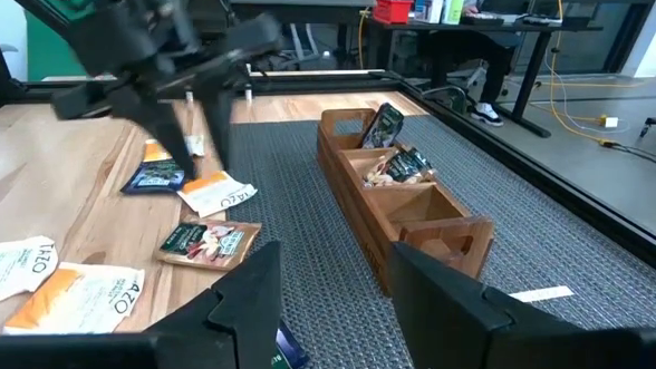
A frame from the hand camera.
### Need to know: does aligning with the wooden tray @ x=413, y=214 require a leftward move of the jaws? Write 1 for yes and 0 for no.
0

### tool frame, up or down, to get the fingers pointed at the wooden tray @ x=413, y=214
down

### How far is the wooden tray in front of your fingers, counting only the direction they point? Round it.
22 cm

